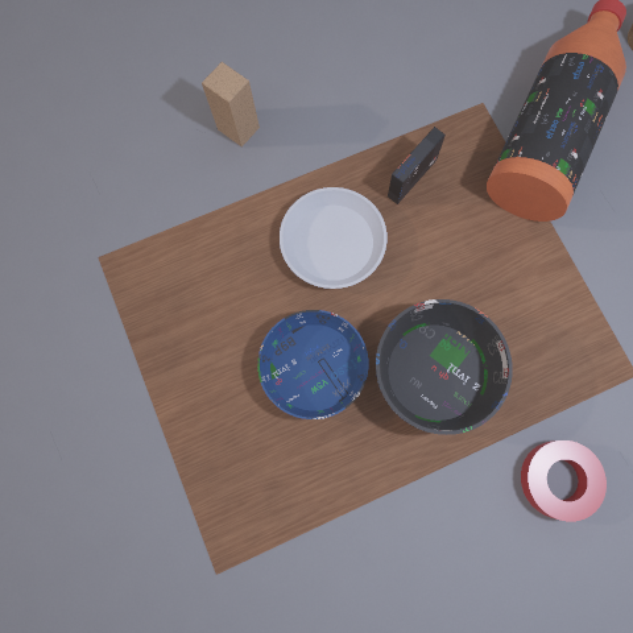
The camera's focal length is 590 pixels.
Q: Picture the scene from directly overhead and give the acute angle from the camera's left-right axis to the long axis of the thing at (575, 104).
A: Roughly 63°.
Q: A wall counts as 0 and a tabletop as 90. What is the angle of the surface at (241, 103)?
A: Roughly 0°.
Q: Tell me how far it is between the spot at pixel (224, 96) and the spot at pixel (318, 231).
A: Roughly 134mm.
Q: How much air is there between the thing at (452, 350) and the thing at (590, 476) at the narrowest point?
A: Roughly 50mm.
